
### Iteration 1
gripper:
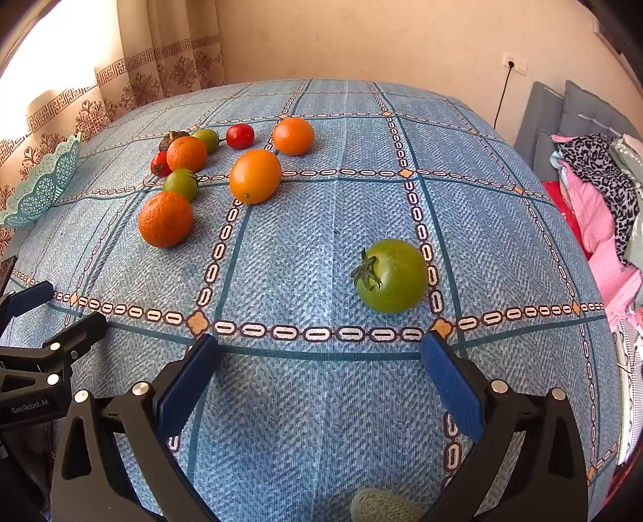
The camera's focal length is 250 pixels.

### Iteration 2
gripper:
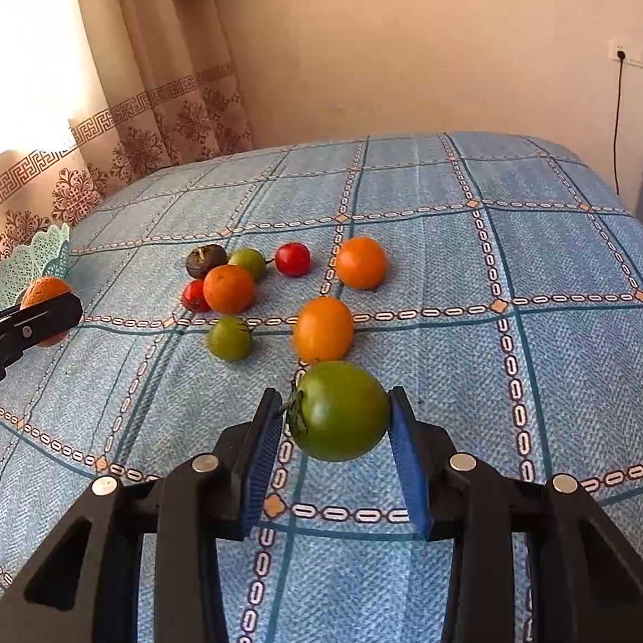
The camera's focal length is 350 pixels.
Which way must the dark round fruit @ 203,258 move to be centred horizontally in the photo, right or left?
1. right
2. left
1.
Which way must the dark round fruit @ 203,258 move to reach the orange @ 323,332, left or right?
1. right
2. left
1.
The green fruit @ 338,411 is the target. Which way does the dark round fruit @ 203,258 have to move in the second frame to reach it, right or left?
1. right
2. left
1.
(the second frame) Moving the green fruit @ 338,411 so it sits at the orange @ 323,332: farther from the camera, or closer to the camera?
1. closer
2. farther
2.
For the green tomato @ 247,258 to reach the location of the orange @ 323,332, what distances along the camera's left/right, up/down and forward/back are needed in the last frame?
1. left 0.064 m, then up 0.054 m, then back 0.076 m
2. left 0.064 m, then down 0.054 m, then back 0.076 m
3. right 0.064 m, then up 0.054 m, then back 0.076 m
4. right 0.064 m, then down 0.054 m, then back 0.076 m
4.
